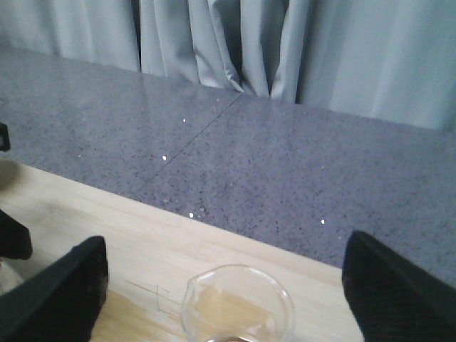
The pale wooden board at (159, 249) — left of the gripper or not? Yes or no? Yes.
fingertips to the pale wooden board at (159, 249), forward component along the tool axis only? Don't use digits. Five inches.
